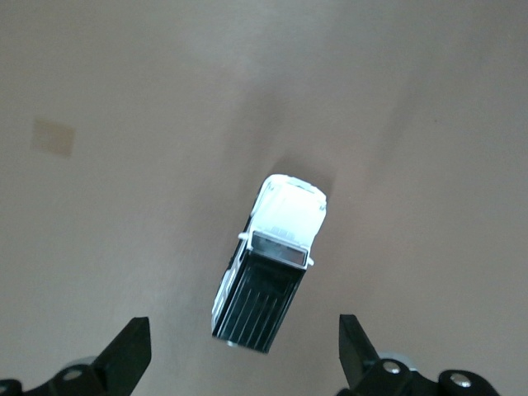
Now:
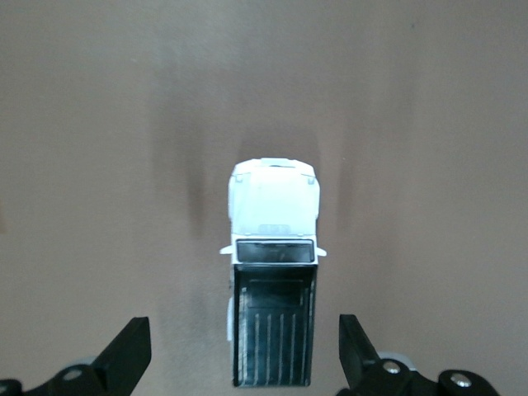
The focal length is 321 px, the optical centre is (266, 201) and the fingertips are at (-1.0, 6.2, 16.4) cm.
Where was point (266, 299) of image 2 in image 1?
[261, 281]
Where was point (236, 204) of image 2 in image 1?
[262, 204]
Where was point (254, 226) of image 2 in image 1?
[269, 226]
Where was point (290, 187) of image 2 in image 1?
[305, 207]
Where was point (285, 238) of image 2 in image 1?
[289, 243]
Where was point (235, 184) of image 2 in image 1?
[267, 189]
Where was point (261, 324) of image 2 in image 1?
[250, 298]
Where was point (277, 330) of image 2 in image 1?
[260, 306]
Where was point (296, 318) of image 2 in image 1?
[277, 302]
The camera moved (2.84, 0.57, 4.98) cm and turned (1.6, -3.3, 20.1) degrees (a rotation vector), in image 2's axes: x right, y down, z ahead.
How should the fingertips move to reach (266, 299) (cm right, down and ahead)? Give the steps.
Same point in image 1: (261, 281)
Lens distortion: small
Corrected for the turn = (261, 281) rotated by (-1.6, 3.3, -20.1) degrees = (309, 284)
Disparity in x = 309 - 266 = 43 px
Pixels from centre = 309 - 266 = 43 px
Depth = (focal length * move right - pixels from centre * move ahead) / disparity = (321 * 2.84 - 43 * 4.98) / 43 = (911.64 - 214.14) / 43 = 697.5 / 43 = 16.2 cm
Right of the camera = (x - centre x) * depth / focal length = (266 - 266) * 16.2 / 321 = 0.0 cm
Down from the camera = (y - centre y) * depth / focal length = (299 - 201) * 16.2 / 321 = 4.9 cm
From the fingertips = (right, down, depth) - fingertips = (0.0, 4.9, 16.2) - (-1.0, 6.2, 16.4) = (1.0, -1.3, -0.2) cm
Between the fingers? maybe
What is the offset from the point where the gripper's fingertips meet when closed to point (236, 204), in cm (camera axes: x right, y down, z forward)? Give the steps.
Same point in image 1: (262, 204)
Lens distortion: small
Corrected for the turn = (262, 204) rotated by (-1.6, 3.3, -20.1) degrees = (283, 211)
Disparity in x = 283 - 236 = 47 px
Pixels from centre = 283 - 266 = 17 px
Depth = (focal length * move right - pixels from centre * move ahead) / disparity = (321 * 2.84 - 17 * 4.98) / 47 = (911.64 - 84.66) / 47 = 826.98 / 47 = 17.6 cm
Right of the camera = (x - centre x) * depth / focal length = (236 - 266) * 17.6 / 321 = -1.6 cm
Down from the camera = (y - centre y) * depth / focal length = (204 - 201) * 17.6 / 321 = 0.2 cm
From the fingertips = (right, down, depth) - fingertips = (-1.6, 0.2, 17.6) - (-1.0, 6.2, 16.4) = (-0.6, -6.0, 1.2) cm
Between the fingers? no
